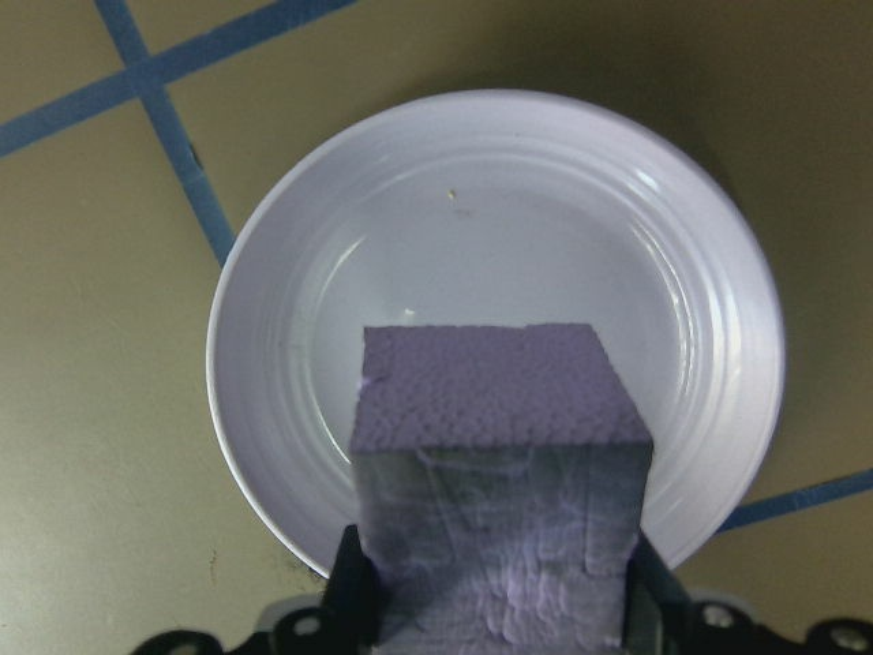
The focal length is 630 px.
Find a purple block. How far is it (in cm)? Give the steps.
Location: (498, 471)
Edges: (356, 489), (644, 489)
Span in pixels = 644 - 356 = 288 px
Physical span ≈ 5.5 cm
Distance = focal length * physical span / span in pixels = 630 * 5.5 / 288 = 12.0 cm
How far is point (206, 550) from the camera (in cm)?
27.6
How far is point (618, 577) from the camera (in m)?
0.128
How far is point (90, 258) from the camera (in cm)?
23.8
